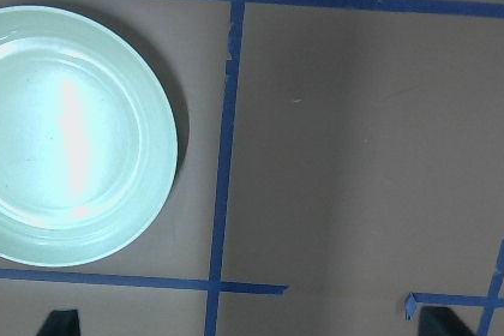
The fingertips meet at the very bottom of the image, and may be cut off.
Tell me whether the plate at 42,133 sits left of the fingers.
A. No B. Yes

B

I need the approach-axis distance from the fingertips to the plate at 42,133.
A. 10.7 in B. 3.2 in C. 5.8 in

A

